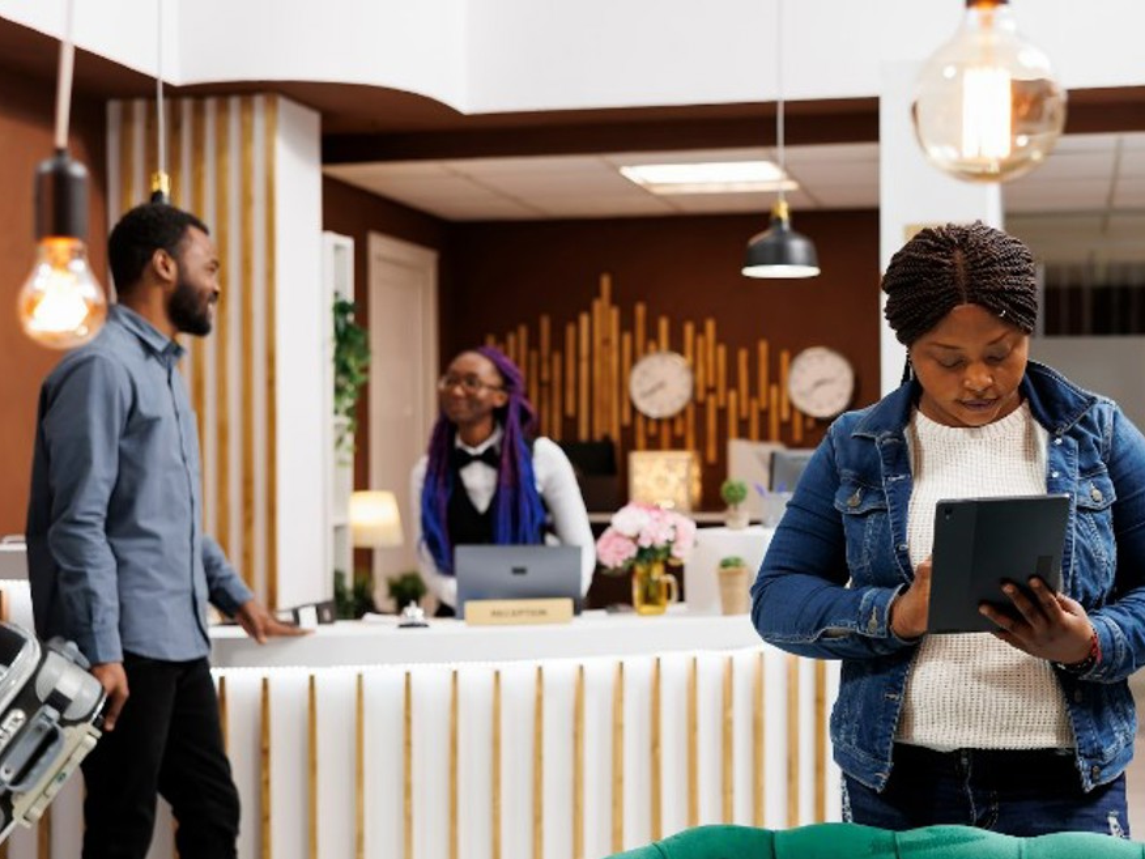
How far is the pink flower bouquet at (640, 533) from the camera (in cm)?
493.4
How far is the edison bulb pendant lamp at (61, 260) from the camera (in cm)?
185.4
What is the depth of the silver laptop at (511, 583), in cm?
475.8
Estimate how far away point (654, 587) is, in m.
4.95
